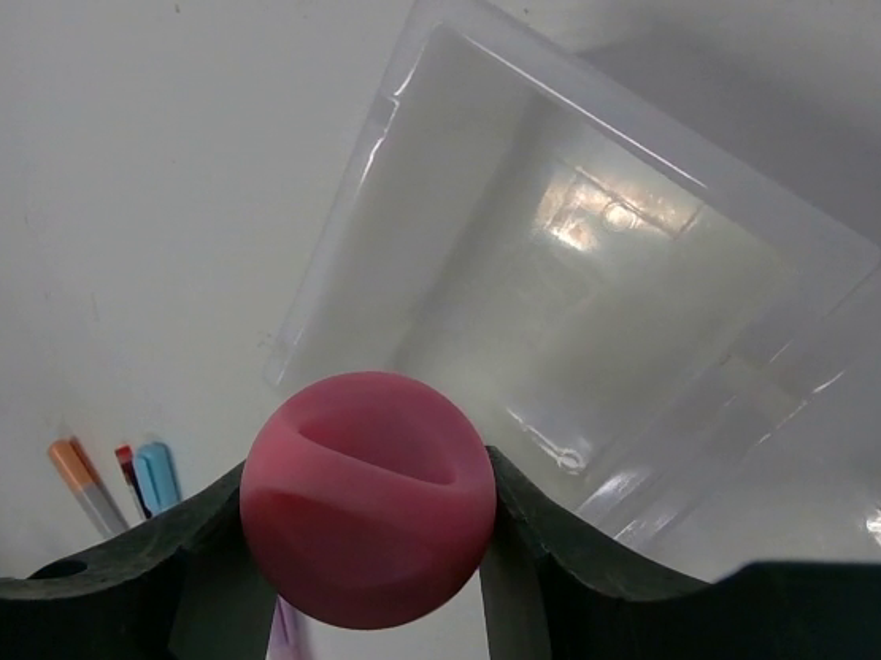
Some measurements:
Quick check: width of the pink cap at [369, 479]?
43 mm wide.
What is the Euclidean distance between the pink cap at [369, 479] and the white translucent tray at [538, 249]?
About 161 mm.
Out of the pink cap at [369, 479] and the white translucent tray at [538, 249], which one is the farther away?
The white translucent tray lies farther out.
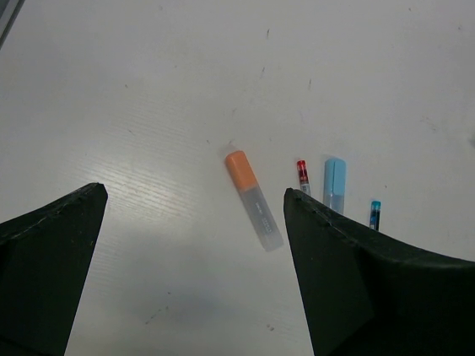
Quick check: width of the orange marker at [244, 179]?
25 mm wide.
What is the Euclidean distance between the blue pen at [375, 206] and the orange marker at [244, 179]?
About 170 mm.
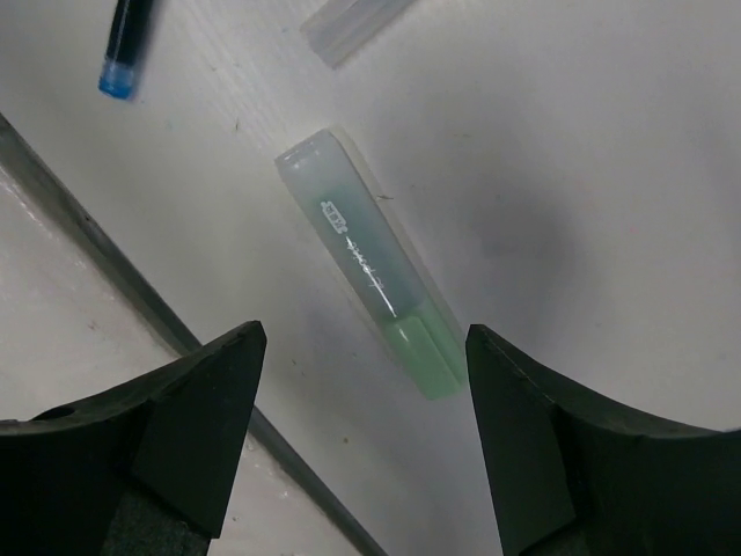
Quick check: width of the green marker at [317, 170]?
24 mm wide.
